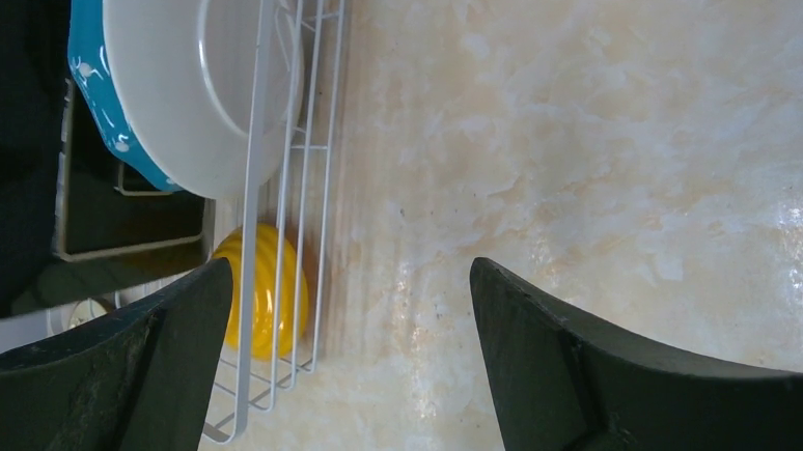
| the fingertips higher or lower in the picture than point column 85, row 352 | Higher. |
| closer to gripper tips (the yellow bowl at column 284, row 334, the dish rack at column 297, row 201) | The yellow bowl. |
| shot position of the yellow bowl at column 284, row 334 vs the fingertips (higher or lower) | Lower. |
